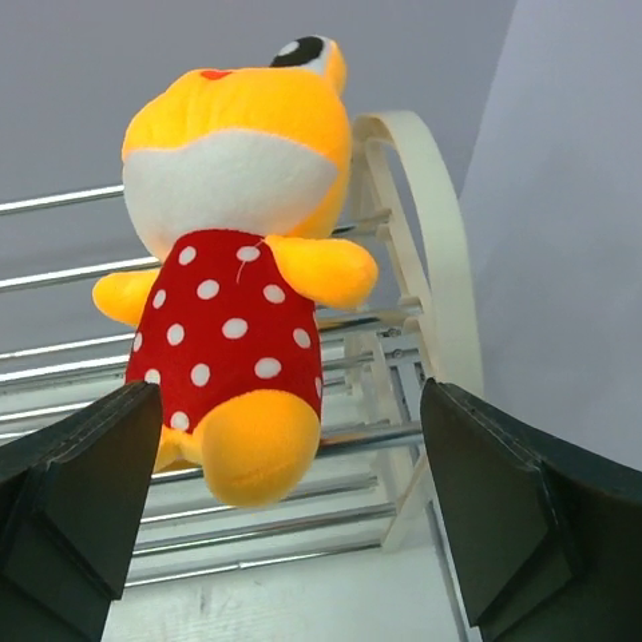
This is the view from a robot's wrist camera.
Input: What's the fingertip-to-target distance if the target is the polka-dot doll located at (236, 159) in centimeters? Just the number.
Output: 8.6
